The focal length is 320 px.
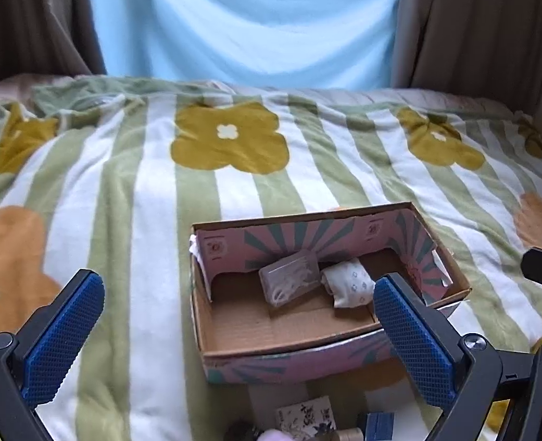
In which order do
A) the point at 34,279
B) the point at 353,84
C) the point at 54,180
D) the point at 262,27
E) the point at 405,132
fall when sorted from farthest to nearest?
the point at 353,84 → the point at 262,27 → the point at 405,132 → the point at 54,180 → the point at 34,279

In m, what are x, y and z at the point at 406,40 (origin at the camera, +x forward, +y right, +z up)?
(0.909, 0.485, 0.596)

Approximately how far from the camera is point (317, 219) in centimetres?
42.1

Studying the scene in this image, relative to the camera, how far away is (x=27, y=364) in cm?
5.7

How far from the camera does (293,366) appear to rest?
321 millimetres

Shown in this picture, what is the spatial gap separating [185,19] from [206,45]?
0.397ft

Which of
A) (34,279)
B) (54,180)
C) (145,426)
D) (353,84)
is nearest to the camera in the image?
(145,426)

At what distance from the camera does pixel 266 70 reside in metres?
1.053

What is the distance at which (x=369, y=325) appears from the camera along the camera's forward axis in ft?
0.989

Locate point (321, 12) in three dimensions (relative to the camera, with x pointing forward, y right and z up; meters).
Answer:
(0.922, 0.190, 0.698)

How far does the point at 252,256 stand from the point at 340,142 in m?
0.415

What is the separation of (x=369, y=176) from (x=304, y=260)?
31.5 cm

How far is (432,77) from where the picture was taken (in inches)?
38.49

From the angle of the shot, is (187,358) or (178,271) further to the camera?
(178,271)

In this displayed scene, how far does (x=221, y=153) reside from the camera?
626mm

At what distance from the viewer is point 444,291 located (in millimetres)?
375

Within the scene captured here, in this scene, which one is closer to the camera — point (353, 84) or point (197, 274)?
point (197, 274)

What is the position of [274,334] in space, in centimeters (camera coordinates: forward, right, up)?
(39.6, 0.7, -14.7)

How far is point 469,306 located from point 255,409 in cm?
34.9

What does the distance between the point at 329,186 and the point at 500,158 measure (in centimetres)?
57.9

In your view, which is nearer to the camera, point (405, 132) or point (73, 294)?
point (73, 294)

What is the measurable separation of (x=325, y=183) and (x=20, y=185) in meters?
0.550

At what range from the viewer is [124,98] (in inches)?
26.07
